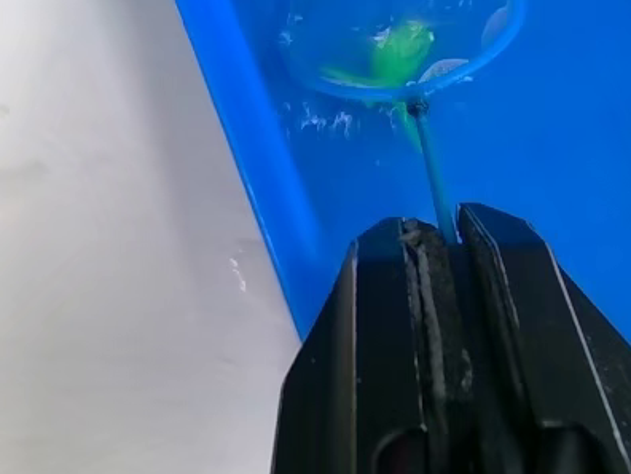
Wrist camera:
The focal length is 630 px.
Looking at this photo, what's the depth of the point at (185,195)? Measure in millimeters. ~187 mm.
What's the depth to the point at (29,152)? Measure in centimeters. ~19.0 cm.
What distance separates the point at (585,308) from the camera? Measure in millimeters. ~64 mm.
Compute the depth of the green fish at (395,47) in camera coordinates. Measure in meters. ~0.168 m.
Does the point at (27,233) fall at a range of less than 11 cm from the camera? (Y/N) N.
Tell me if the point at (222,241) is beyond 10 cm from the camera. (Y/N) Y.
